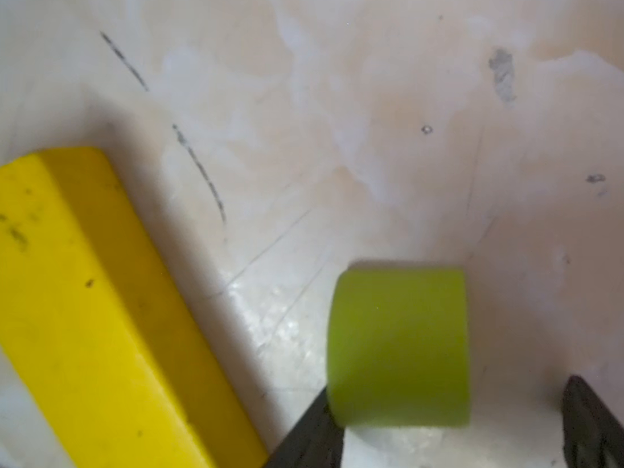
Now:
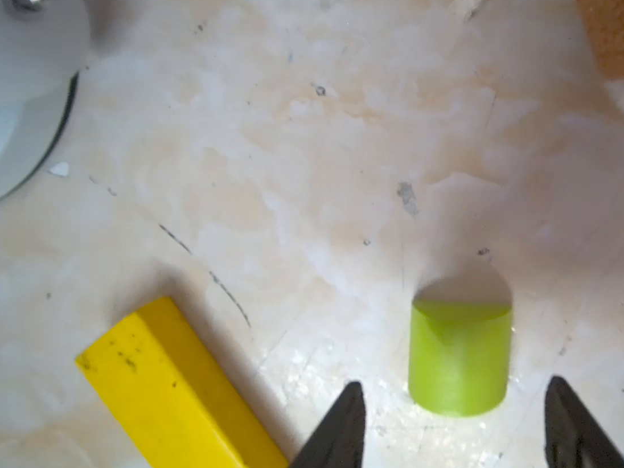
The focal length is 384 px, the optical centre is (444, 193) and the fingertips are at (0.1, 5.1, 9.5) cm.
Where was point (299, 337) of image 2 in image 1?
[298, 250]
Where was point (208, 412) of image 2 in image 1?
[139, 336]
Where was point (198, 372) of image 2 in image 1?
[132, 273]
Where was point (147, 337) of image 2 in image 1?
[52, 200]
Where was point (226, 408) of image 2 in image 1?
[171, 335]
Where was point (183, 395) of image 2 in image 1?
[102, 303]
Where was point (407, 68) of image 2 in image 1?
out of view
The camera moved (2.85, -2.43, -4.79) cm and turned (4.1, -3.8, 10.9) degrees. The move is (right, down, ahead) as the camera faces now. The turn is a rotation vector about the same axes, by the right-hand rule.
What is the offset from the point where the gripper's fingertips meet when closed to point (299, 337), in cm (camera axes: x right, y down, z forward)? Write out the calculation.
Same point in image 1: (298, 250)
Lens distortion: small
Corrected for the turn = (298, 250) rotated by (-4.1, 3.8, -10.9) degrees = (340, 301)
Disparity in x = 340 − 299 = 41 px
Pixels from centre = 340 − 444 = -104 px
Depth = (focal length × move right − pixels from centre × move ahead) ÷ disparity = (384 × 2.85 − (-104) × (-4.79)) ÷ 41 = (1094.4 − 498.16) ÷ 41 = 596.24 ÷ 41 = 14.5 cm
Right of the camera ≈ -5.5 cm
Down from the camera ≈ 5.0 cm
Offset = (right, down, depth) − fingertips = (-5.5, 5.0, 14.5) − (0.1, 5.1, 9.5) = (-5.6, -0.1, 5.0) cm
Would closing now pinch that exact spot? no
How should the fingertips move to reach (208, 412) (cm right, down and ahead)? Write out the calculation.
Same point in image 1: (139, 336)
Lens distortion: small
Corrected for the turn = (139, 336) rotated by (-4.1, 3.8, -10.9) degrees = (203, 413)
Disparity in x = 203 − 208 = -5 px, too small to triangulate
Depth by eye ≈ 13.3 cm
Right of the camera ≈ -8.2 cm
Down from the camera ≈ 7.1 cm
Offset = (right, down, depth) − fingertips = (-8.2, 7.1, 13.3) − (0.1, 5.1, 9.5) = (-8.3, 2.0, 3.8) cm
Would closing now pinch that exact spot? no
